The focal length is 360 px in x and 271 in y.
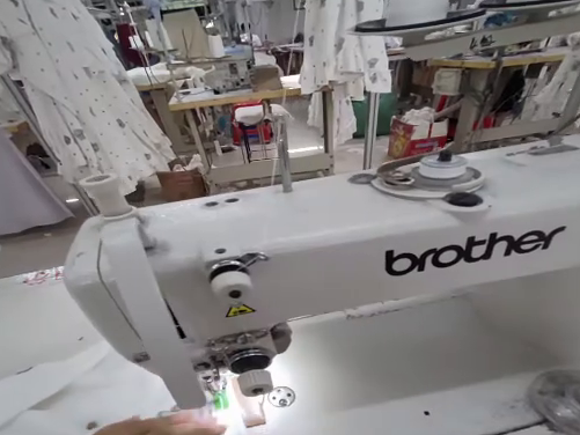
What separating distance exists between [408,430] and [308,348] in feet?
0.383

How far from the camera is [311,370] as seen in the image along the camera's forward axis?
29.6cm

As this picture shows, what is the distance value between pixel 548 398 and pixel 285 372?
20.2cm

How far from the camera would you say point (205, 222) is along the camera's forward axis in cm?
17.1

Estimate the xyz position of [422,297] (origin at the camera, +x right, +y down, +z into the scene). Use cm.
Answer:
(14.3, 11.6, 38.5)

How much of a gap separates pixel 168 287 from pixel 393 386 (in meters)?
0.241

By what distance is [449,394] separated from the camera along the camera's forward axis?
268mm

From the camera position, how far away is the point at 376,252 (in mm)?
164

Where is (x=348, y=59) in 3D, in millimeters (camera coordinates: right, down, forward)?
(242, -869, 1751)

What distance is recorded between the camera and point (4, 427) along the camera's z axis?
22.8 cm

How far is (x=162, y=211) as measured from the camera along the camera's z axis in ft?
0.604

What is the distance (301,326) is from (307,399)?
3.76 inches

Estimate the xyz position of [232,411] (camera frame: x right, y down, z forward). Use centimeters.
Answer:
(-4.6, 20.5, 25.5)

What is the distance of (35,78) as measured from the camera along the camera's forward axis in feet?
4.493

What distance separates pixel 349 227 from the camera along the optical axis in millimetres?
165

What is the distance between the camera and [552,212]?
0.177 m
